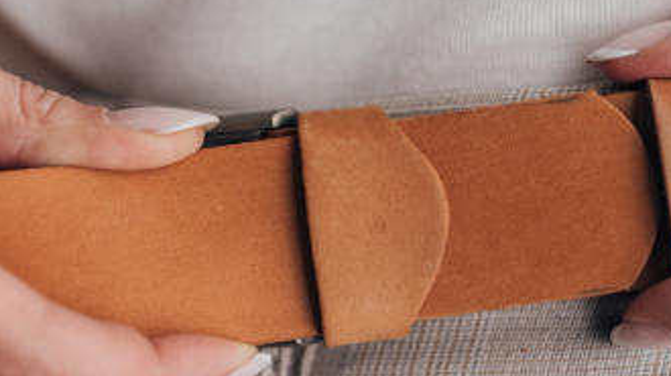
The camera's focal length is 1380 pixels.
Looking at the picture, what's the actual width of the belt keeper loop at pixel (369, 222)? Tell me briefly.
About 1.0 in.
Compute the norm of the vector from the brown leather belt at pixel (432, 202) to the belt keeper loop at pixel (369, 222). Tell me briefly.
approx 0.5 in
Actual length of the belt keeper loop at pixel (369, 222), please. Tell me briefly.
Best guess, 1.7 in.
